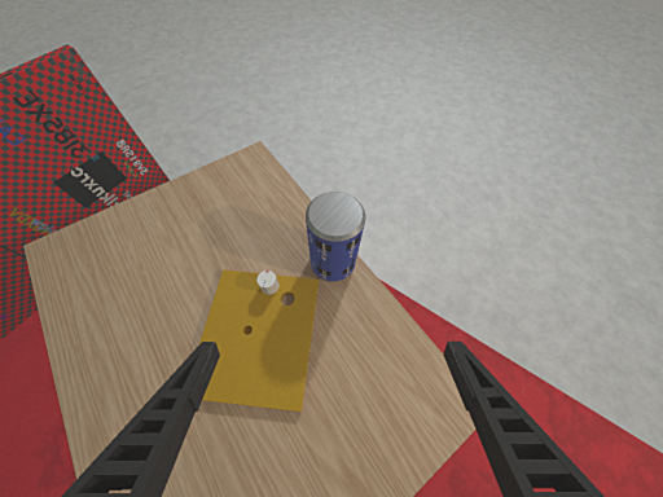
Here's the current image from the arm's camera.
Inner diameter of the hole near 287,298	1.9 centimetres
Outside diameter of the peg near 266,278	2.3 centimetres
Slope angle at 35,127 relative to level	90 deg
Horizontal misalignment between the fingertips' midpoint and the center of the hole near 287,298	11.0 centimetres
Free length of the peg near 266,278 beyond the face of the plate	2.7 centimetres
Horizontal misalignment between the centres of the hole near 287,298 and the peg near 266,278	3.0 centimetres
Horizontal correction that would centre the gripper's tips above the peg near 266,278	13.8 centimetres
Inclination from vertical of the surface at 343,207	90 deg
